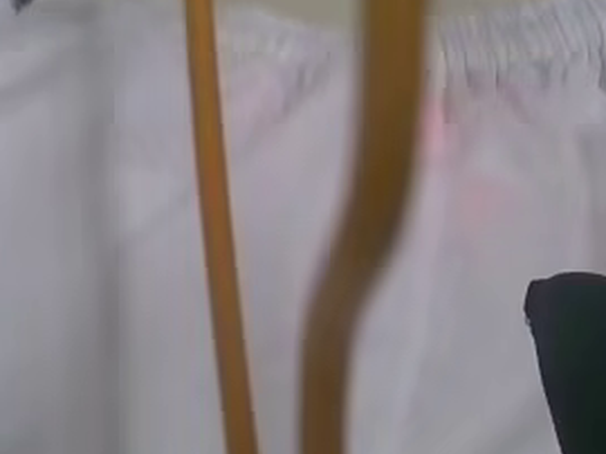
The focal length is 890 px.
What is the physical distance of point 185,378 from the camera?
0.235m

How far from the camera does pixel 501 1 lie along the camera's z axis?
0.313 m

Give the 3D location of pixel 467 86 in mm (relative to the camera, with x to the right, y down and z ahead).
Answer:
(51, -44, 290)

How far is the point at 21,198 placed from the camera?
0.838ft

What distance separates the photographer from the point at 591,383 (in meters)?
0.094

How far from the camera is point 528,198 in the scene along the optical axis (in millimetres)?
269

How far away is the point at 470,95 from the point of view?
28.8cm

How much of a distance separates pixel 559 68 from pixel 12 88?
0.173m

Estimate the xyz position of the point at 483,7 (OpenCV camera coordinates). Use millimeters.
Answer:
(60, -74, 311)

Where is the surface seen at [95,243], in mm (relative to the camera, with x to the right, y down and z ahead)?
(-60, 5, 251)

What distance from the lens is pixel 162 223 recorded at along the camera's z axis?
25.4 centimetres

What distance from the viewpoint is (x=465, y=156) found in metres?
0.277

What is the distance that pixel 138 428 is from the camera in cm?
22.9
